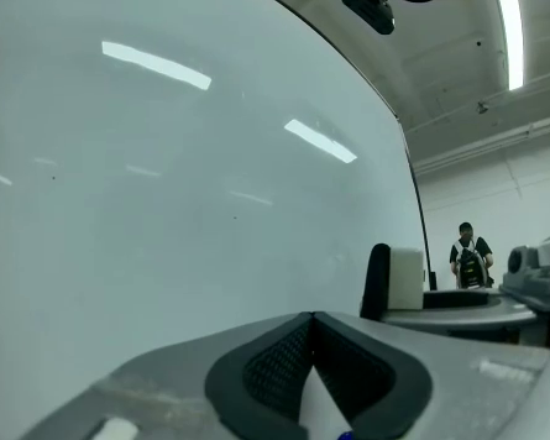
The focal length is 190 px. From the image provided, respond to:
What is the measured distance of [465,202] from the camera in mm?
2023

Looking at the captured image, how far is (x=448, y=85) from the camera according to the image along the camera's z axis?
173.7cm

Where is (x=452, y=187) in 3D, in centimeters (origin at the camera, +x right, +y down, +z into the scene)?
(286.6, -52.6, 219.9)

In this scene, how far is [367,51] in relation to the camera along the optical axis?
1834 millimetres

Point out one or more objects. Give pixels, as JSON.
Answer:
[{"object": "eraser", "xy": [402, 279]}, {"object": "person", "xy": [467, 260]}]

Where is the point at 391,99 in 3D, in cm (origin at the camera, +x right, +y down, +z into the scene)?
(183.1, -197.9, 233.1)

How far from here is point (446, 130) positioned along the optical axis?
2.07 metres

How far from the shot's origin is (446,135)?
208.8cm

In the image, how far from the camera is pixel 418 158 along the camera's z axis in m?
2.53

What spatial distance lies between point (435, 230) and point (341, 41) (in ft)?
10.57

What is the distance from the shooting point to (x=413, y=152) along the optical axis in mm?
2568

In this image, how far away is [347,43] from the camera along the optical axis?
5.996 feet
